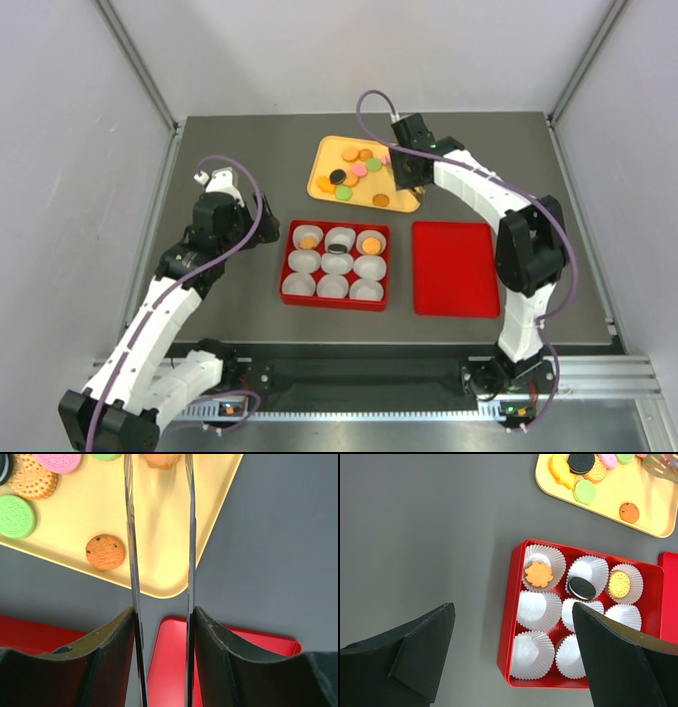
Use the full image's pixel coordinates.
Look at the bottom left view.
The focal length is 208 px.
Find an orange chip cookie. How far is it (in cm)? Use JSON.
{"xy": [106, 552], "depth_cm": 23.1}
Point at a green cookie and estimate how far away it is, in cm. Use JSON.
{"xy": [16, 517], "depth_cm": 21.4}
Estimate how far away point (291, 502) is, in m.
0.242
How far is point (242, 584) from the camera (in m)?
0.262
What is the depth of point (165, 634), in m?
0.268
